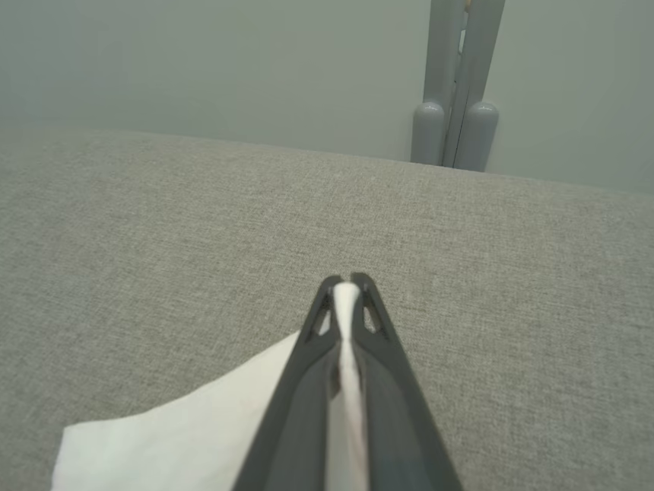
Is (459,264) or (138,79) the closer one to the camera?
(459,264)

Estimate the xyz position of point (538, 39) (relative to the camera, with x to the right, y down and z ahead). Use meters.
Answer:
(0.228, -0.221, 0.397)

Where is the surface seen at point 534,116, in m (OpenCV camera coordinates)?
(0.260, -0.161, 0.462)

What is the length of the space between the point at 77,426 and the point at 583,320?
205 millimetres

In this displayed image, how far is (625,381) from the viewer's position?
0.433 ft

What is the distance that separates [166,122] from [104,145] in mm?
387

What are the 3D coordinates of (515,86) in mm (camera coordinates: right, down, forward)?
(225, -189, 443)

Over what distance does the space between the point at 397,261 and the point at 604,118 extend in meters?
0.421

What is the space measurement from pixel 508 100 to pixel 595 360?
40.7 cm

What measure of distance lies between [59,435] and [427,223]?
0.610ft

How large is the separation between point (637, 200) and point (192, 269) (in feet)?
0.816

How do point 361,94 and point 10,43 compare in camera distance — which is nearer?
point 361,94

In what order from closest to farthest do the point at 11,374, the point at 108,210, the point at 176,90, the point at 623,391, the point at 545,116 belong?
1. the point at 623,391
2. the point at 11,374
3. the point at 108,210
4. the point at 545,116
5. the point at 176,90

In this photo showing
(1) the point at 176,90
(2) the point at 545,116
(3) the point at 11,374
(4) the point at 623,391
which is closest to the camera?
(4) the point at 623,391

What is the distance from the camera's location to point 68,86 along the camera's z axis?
0.638m

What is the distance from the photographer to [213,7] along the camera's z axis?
0.465 m

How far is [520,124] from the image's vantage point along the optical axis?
47.6cm

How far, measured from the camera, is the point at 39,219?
0.223 m

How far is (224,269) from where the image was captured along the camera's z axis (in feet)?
0.602

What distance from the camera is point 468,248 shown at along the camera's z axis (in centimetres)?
18.3

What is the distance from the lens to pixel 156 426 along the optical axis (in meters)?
0.134

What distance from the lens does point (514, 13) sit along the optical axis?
386 millimetres

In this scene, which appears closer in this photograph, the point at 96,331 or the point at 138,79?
the point at 96,331
